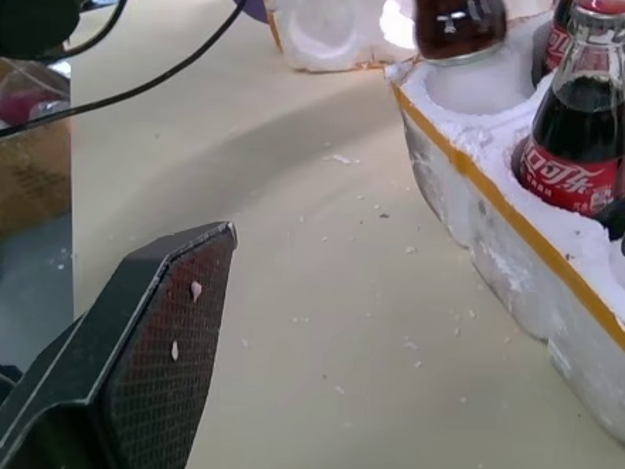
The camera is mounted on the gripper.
Q1. For the log: distance between the spot at (486, 153) and the spot at (598, 19)? (in cm)
A1. 9.0 centimeters

Q2. What's the depth of the spot at (486, 153) in this frame? (in cm)
A2. 28.9 centimeters

Q3. Depth reading at the spot at (102, 335)? (in cm)
A3. 6.6 centimeters

Q4. Need depth of the spot at (318, 160) from the camera. (in cm)
A4. 47.9 centimeters

Q5. What distance separates the spot at (598, 19) from the camera? (in cm)
A5. 21.5 centimeters

Q6. Which has the larger depth value, the spot at (523, 64) or the spot at (84, 356)?
A6. The spot at (523, 64)

